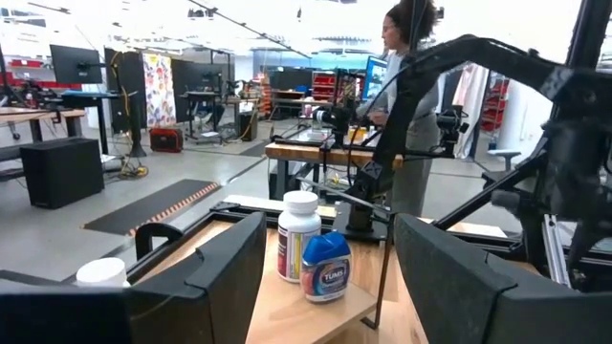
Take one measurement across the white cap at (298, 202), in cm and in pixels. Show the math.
Actual size ≈ 4.8 cm
Endpoints: (284, 202), (317, 202)
Size in the image = 317 − 284 = 33 px
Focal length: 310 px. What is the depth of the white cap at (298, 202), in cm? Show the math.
Distance from the camera = focal length × actual size ÷ size in the image = 310 × 4.8 ÷ 33 = 45.1 cm
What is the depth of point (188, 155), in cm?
481.0
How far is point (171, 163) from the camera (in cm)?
431.3
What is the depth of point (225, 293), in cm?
6.7
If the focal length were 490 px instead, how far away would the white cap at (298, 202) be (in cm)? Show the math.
Distance from the camera = focal length × actual size ÷ size in the image = 490 × 4.8 ÷ 33 = 71.3 cm
